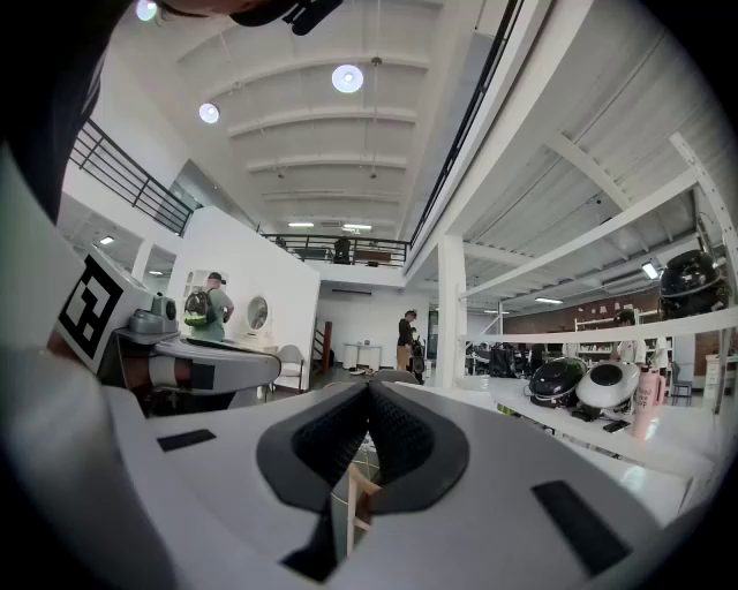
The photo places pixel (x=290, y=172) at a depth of 455 cm.
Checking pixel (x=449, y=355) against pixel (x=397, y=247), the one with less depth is pixel (x=449, y=355).
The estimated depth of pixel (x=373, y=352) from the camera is 471 cm.
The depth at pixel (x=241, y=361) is 12 cm.
